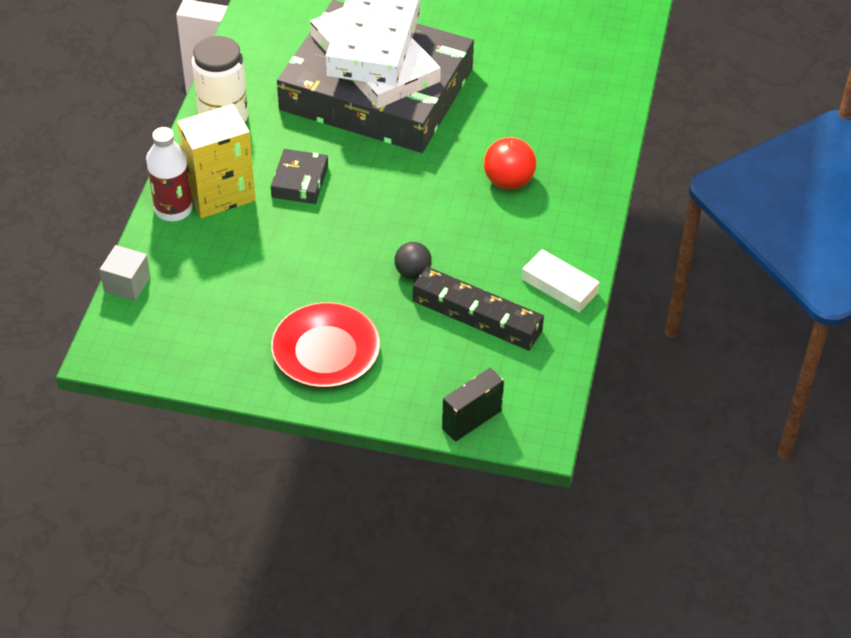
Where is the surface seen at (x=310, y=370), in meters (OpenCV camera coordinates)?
(-0.166, 0.075, 2.520)

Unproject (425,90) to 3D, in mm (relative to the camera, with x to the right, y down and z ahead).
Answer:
(-1, -367, 2811)

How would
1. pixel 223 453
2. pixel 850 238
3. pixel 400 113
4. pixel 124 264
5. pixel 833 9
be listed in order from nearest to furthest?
pixel 124 264
pixel 400 113
pixel 850 238
pixel 223 453
pixel 833 9

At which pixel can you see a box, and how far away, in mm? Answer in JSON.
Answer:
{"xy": [472, 404], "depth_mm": 2410}

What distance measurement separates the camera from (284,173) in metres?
2.75

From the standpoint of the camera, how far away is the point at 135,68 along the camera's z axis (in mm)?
4325

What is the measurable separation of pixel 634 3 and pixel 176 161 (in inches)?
35.90

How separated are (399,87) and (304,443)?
3.453 feet

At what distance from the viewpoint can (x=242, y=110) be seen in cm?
282.3

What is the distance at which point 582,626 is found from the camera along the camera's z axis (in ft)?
10.93

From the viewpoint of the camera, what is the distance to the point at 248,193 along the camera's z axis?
2.72 metres

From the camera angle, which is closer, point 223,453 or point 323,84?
point 323,84

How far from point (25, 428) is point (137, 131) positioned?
892mm

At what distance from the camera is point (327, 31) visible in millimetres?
2853

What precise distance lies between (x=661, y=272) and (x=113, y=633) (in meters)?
1.45

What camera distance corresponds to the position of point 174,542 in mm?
3441

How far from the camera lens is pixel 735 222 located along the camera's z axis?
338.3 centimetres
